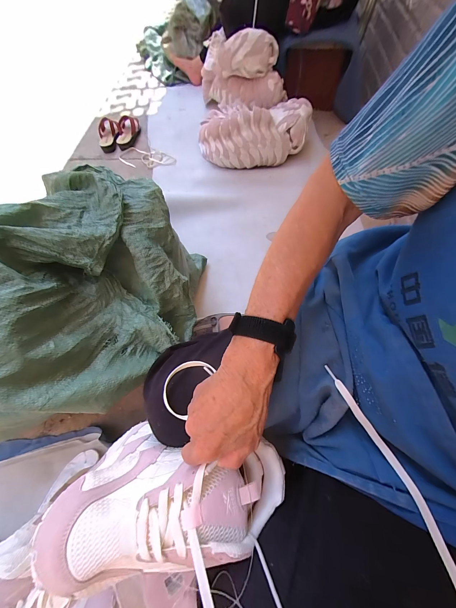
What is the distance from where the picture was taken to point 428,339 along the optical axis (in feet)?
0.68

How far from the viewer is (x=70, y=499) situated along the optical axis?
230mm

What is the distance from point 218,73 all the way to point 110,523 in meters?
1.72

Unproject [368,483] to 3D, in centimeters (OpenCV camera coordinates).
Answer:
(14.8, 19.0, 26.0)

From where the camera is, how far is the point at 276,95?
1.17m

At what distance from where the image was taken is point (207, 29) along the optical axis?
155.5cm

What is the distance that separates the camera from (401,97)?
0.572 feet

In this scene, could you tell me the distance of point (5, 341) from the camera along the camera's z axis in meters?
0.32

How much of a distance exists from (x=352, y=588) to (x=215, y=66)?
5.825 ft

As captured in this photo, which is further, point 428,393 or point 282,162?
point 282,162

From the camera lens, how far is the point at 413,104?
0.17 meters

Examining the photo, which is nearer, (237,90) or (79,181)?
(79,181)

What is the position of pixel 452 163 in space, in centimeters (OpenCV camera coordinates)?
(16.5, -10.3, 18.1)

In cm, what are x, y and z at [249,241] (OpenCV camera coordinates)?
(8.2, -24.0, 94.6)

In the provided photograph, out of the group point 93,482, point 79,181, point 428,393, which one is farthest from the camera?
point 79,181

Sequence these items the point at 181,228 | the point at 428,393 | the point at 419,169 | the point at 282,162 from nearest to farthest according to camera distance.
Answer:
the point at 419,169 < the point at 428,393 < the point at 181,228 < the point at 282,162

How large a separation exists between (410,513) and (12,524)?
0.77 m

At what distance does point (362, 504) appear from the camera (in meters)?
0.26

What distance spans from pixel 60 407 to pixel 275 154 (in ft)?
3.72

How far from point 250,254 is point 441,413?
30.88 inches

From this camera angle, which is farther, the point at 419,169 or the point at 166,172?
the point at 166,172

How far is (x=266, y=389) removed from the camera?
0.22 metres

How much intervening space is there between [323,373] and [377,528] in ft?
0.51
